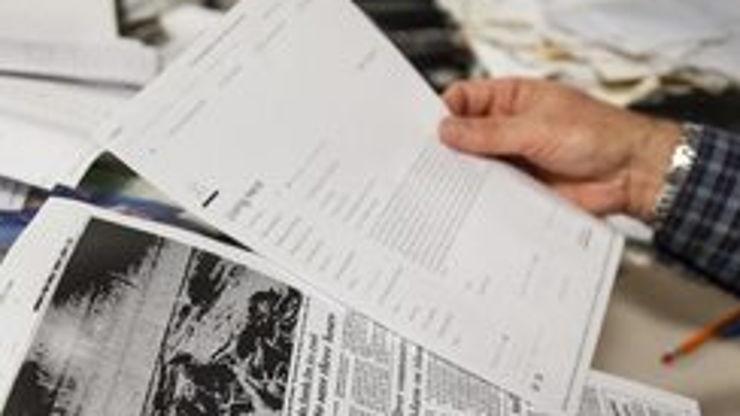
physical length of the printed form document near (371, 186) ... 0.26 metres
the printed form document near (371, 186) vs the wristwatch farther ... the wristwatch
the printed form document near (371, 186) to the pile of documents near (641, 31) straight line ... 0.40 metres
